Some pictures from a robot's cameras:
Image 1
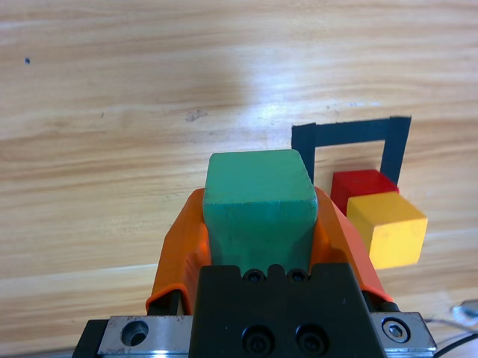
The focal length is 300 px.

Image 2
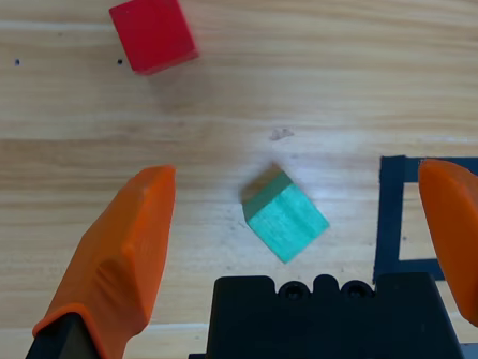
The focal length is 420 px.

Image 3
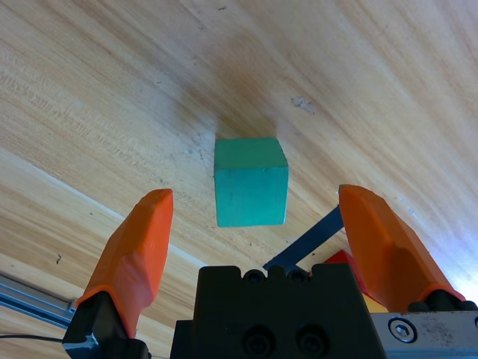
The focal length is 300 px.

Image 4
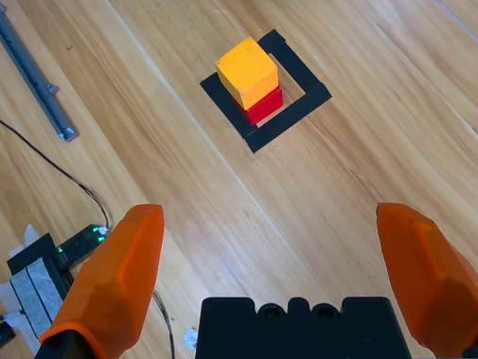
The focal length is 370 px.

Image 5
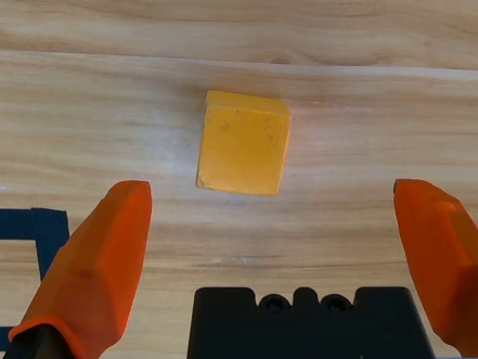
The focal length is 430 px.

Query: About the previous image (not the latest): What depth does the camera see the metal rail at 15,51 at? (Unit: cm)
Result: About 44.4cm.
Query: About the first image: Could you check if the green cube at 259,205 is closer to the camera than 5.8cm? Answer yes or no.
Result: No.
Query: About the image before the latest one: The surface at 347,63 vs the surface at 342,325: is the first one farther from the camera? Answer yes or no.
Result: Yes.
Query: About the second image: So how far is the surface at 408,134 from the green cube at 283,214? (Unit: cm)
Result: About 11.9cm.
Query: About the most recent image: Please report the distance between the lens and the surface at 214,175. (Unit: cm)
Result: About 19.8cm.
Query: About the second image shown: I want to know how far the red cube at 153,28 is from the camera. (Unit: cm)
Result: About 24.8cm.
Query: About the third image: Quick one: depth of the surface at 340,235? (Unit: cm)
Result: About 23.7cm.
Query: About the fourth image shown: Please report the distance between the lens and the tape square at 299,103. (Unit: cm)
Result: About 39.3cm.
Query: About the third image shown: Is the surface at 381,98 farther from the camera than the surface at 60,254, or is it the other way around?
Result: The surface at 60,254.
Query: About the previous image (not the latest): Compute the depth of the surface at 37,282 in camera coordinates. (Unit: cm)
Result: About 37.5cm.
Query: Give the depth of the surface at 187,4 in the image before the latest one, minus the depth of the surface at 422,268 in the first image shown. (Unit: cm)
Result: 11.0cm.
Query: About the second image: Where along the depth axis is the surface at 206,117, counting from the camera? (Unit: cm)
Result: About 30.0cm.
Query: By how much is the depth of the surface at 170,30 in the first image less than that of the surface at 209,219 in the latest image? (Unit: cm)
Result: 4.7cm.
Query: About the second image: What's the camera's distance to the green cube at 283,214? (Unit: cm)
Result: About 27.4cm.
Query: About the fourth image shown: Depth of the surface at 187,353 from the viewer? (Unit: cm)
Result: About 35.6cm.
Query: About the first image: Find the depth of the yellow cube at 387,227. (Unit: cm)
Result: About 19.7cm.
